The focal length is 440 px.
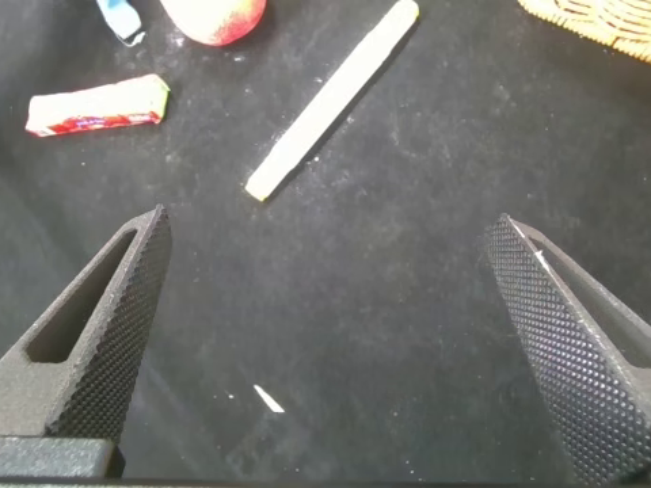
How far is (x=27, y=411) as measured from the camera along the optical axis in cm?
7.1

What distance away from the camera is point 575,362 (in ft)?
0.29

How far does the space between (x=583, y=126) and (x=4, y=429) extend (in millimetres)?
273

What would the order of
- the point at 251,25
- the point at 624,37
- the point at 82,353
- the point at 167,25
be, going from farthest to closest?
the point at 167,25 → the point at 251,25 → the point at 624,37 → the point at 82,353

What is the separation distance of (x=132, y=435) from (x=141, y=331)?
21.6 centimetres

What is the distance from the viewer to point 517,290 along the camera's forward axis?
113mm

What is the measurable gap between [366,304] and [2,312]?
0.961 ft

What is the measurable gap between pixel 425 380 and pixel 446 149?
0.427ft

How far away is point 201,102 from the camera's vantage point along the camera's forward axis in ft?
1.04

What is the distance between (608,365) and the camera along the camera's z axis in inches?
3.12

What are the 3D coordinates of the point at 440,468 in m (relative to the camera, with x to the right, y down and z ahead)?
(0.058, 0.115, 0.227)

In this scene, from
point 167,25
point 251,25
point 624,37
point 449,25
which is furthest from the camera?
point 167,25

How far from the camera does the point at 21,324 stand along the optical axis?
1.064 ft

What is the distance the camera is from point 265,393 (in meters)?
0.26

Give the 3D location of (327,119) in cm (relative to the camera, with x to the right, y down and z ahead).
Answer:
(0.1, -7.8, 28.0)

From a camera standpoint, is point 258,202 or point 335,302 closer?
point 335,302

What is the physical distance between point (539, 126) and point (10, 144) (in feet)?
1.34

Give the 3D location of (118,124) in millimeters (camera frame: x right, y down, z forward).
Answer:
(-159, -92, 329)

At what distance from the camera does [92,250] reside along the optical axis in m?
0.32

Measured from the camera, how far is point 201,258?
0.954ft

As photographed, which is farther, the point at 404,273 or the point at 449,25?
the point at 449,25
